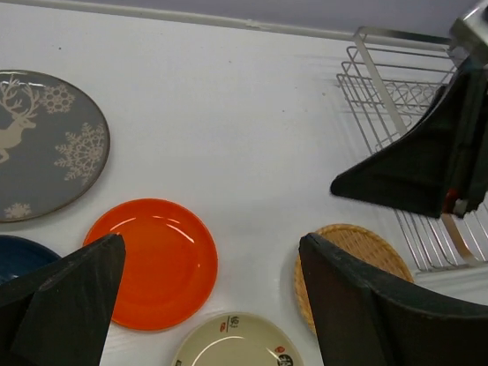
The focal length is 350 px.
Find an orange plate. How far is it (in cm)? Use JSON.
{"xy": [157, 263], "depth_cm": 39.3}
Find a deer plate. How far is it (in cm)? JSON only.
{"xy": [11, 144], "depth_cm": 40.8}
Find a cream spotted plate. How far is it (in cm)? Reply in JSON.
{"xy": [236, 364], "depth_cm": 36.9}
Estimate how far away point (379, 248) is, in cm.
47.5
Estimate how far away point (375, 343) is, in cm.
7.9
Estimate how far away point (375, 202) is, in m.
0.260
